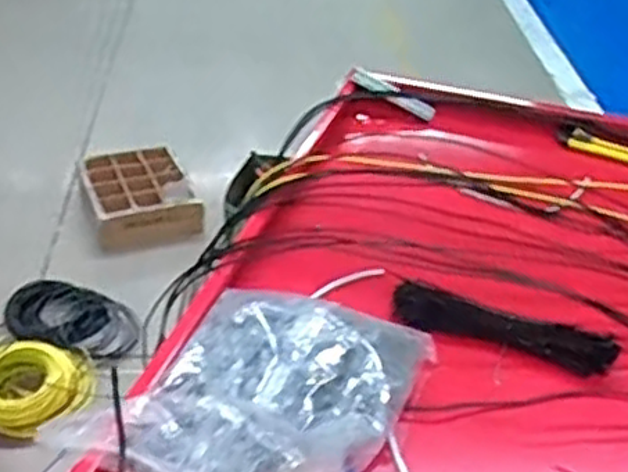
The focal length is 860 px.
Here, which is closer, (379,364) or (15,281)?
(379,364)

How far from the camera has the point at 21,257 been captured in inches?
87.65

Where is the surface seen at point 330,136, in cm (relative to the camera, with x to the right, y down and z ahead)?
(1.9, -11.1, 96.3)

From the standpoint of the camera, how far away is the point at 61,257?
7.188 ft

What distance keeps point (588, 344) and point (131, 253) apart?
1715 mm

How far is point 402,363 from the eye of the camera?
66.4 cm

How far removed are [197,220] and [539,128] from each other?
1355mm

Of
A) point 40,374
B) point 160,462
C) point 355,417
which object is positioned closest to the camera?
point 160,462

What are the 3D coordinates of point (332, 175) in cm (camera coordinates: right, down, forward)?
(1.8, -6.0, 85.0)

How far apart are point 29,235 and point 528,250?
172.1 centimetres

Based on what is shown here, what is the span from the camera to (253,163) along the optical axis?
234.5 cm

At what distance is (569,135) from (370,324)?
465mm

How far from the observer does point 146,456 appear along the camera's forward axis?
0.52 meters

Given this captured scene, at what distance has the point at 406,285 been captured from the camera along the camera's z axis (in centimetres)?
74.1

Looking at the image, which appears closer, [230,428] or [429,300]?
[230,428]

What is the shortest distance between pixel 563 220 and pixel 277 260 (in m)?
0.26

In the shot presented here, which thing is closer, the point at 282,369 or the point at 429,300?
the point at 282,369

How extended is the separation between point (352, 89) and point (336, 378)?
1.637ft

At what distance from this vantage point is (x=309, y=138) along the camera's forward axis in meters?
0.95

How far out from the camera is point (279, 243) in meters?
0.76

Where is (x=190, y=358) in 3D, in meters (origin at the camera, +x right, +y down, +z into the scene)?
(-0.091, 0.090, 0.635)

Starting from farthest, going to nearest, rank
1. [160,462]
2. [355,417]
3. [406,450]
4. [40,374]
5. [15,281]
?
[15,281]
[40,374]
[406,450]
[355,417]
[160,462]

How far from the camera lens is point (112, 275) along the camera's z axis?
7.293 feet
